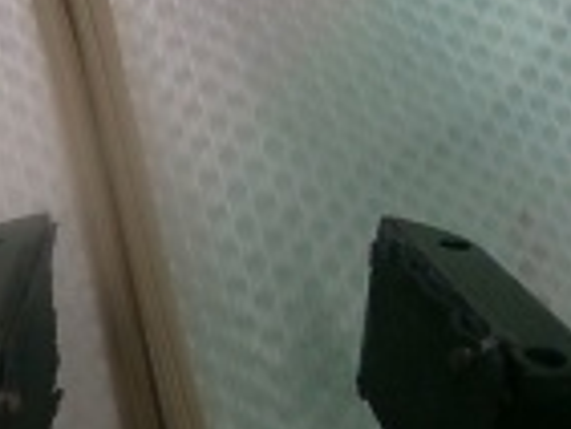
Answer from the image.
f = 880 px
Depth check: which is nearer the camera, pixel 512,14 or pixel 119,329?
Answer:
Pixel 119,329
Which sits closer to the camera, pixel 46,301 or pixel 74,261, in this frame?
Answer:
Pixel 46,301
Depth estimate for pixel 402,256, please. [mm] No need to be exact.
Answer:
98 millimetres
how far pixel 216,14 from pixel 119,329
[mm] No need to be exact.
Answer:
55 millimetres
